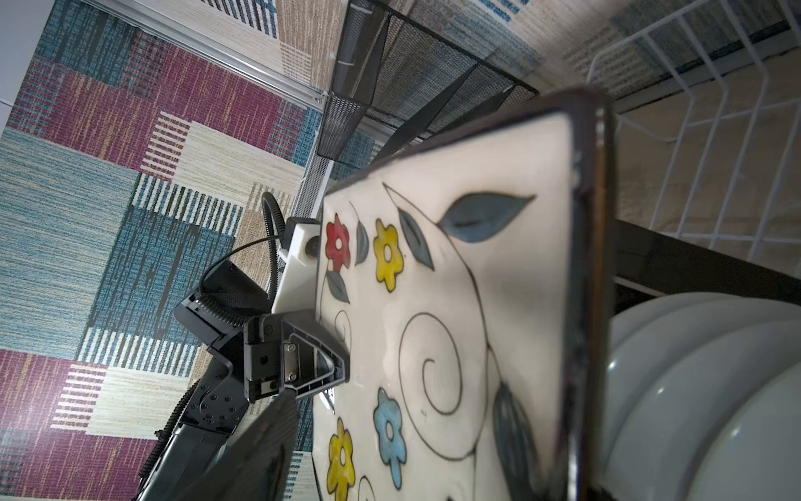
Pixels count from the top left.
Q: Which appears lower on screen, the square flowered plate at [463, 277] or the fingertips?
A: the fingertips
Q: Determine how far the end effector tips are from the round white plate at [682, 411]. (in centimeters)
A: 13.9
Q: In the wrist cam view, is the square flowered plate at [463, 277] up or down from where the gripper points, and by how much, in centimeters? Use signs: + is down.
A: -3.8
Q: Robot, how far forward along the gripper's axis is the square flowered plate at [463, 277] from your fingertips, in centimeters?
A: 1.5
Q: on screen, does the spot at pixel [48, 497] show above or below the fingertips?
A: below
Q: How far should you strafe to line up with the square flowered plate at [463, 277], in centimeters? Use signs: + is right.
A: +2.3
